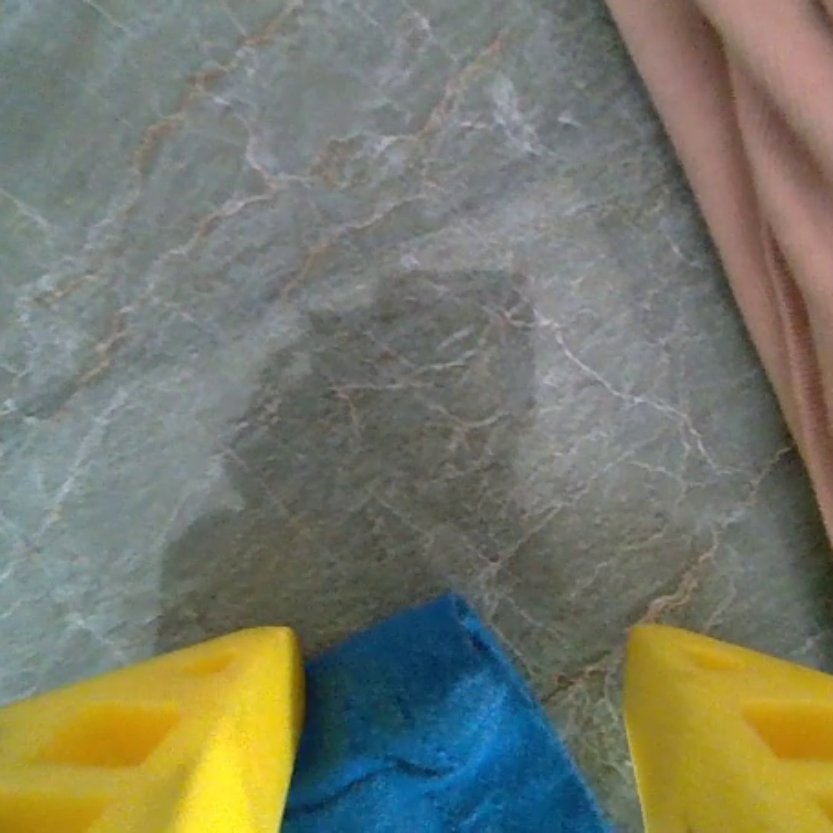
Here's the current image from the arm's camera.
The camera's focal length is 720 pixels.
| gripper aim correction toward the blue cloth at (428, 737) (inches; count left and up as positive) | (+0.2, -0.3) |
